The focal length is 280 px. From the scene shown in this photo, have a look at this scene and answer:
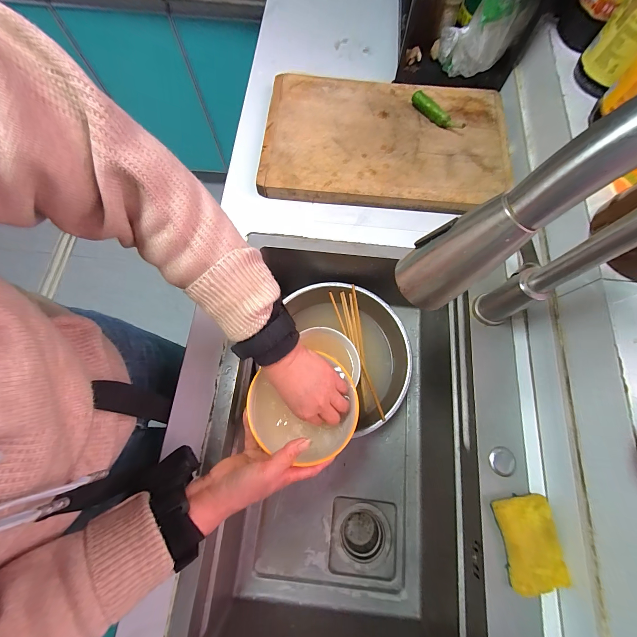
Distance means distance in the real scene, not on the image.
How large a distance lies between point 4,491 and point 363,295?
0.515 meters

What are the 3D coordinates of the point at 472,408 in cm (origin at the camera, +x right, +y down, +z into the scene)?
(24.0, 14.0, 43.8)

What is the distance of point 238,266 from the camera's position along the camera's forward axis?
26.3 cm

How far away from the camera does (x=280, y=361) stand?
0.316 meters

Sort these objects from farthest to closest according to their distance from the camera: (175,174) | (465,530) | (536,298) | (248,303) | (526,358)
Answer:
1. (526,358)
2. (465,530)
3. (536,298)
4. (248,303)
5. (175,174)

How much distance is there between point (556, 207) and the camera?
149 mm

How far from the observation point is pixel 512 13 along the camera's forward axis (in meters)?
0.507

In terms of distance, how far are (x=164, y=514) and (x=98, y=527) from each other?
5.8cm

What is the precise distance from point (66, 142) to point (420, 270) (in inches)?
9.63

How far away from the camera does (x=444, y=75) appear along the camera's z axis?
1.946 ft

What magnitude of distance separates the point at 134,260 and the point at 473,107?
1.442 metres

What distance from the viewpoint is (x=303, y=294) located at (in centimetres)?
56.8

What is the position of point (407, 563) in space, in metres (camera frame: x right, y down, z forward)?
(0.168, 0.462, 0.531)

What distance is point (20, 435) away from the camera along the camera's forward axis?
166 mm

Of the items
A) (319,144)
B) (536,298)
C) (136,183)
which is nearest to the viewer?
(136,183)

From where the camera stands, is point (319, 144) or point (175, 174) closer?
point (175, 174)

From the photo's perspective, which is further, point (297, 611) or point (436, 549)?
point (436, 549)

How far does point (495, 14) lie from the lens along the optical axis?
1.616ft

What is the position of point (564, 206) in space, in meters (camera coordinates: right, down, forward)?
(0.129, -0.059, 0.148)

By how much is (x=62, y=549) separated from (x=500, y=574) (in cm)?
48.6

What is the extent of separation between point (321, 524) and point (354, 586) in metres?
0.115

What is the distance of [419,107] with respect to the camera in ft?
1.806

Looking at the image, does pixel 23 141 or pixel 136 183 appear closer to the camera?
pixel 23 141
